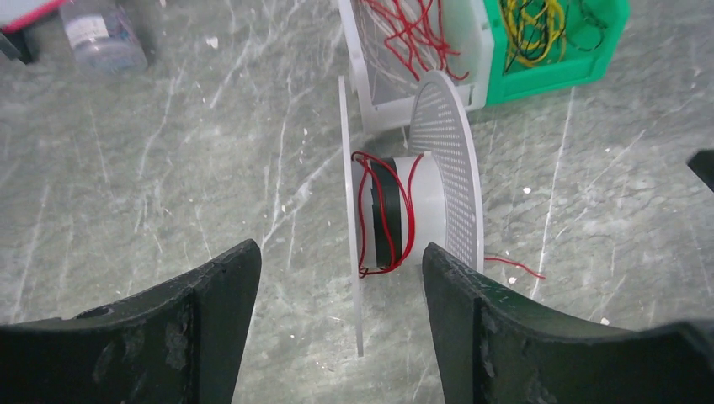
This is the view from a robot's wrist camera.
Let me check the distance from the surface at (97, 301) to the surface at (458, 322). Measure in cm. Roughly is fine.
About 40 centimetres.
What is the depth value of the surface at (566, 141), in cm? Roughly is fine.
Around 38 centimetres.
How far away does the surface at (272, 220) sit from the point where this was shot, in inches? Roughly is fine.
It's about 15 inches away.
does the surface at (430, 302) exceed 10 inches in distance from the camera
No.
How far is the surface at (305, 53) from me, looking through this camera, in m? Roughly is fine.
The depth is 0.38 metres.
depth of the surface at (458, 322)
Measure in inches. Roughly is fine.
About 4 inches from the camera.
